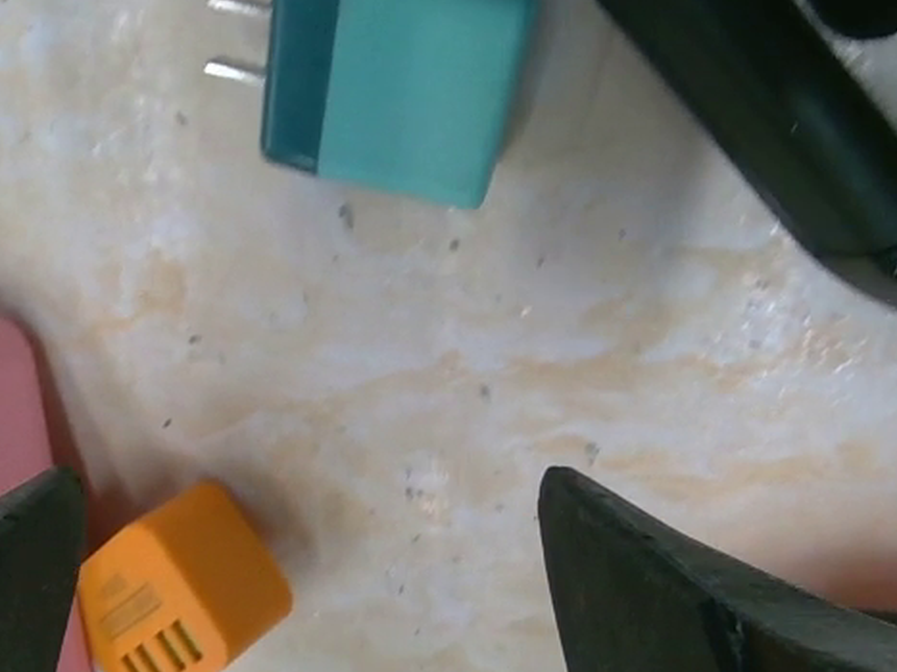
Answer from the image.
Q: If one sentence says the orange power strip is not left of centre and another says the orange power strip is not right of centre, which sentence is correct, the first or the second?
A: The second
Q: Which half, bottom or top, does the orange power strip occupy after the frame is given a three-quarter turn anticlockwise?
A: Top
